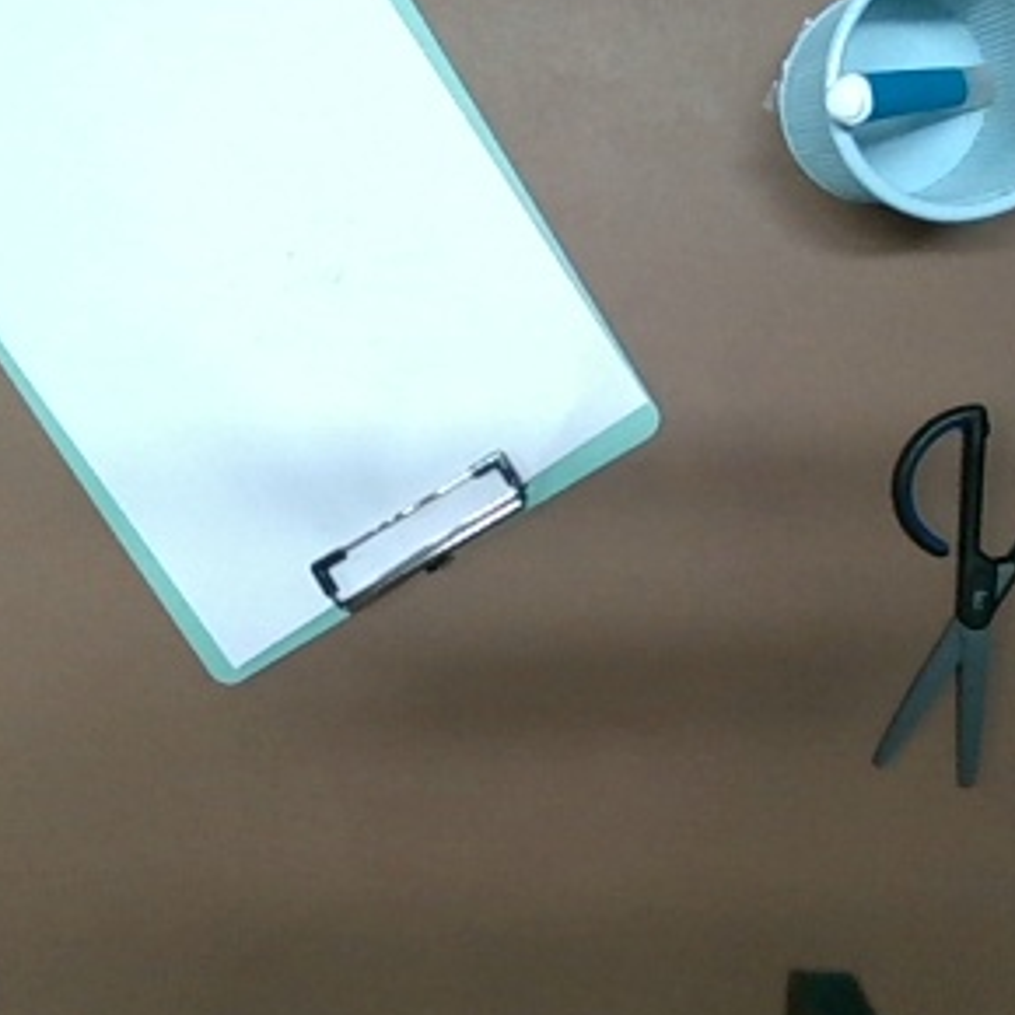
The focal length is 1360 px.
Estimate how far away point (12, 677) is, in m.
0.59
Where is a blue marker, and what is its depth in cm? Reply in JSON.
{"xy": [866, 99], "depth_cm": 41.8}
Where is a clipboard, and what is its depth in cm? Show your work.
Location: (173, 127)
Edge pixels: (13, 379), (461, 80)
Span in the image = √((461 - 13)² + (379 - 80)²) = 539 px
Real span ≈ 22.2 cm
Distance from the camera = focal length · real span / span in the image = 1360 · 22.2 / 539 = 56.0 cm
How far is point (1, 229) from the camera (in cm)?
55.2
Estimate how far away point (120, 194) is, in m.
0.55
